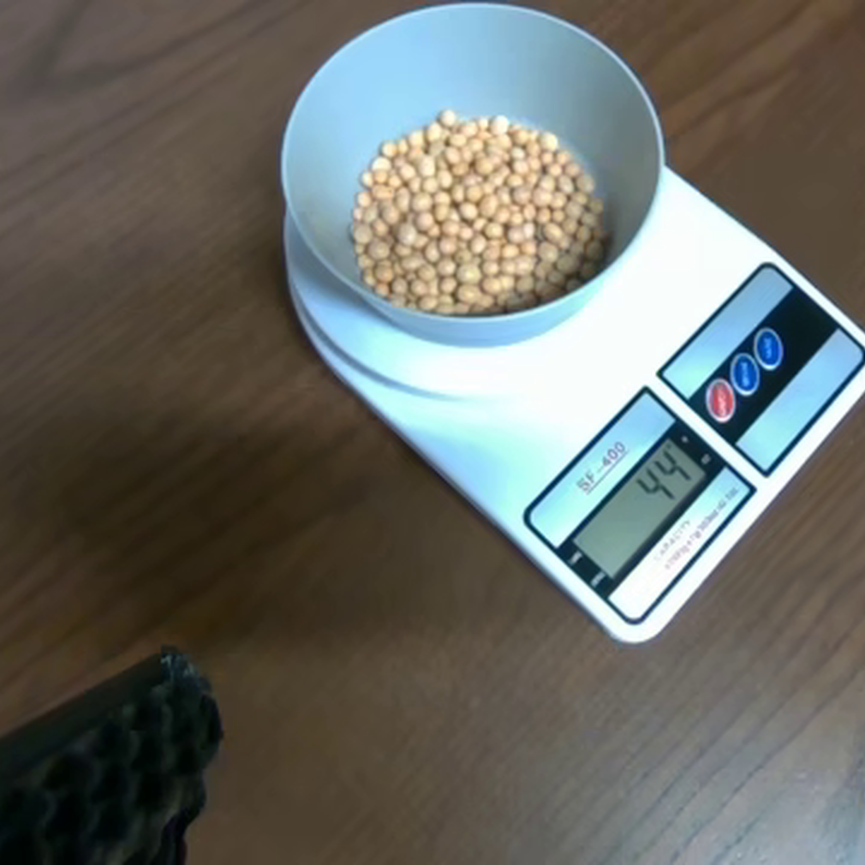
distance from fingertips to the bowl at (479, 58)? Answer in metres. approximately 0.250 metres
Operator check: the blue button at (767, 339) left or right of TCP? right
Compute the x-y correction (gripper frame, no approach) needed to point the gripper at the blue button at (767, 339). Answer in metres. right: 0.083 metres, down: 0.027 metres
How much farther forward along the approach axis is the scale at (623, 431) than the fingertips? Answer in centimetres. approximately 18.4 centimetres
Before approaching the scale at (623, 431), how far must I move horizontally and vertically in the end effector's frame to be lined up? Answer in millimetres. right: 26 millimetres, down: 52 millimetres
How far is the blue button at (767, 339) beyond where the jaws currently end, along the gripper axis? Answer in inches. approximately 8.4 inches
